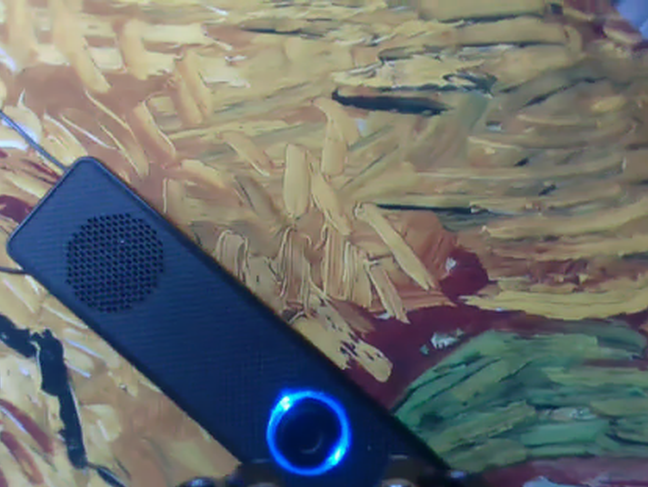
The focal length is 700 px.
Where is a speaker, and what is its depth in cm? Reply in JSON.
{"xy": [249, 378], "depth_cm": 30.6}
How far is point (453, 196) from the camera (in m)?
0.371
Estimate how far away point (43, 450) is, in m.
0.353
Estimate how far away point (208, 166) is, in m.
0.371
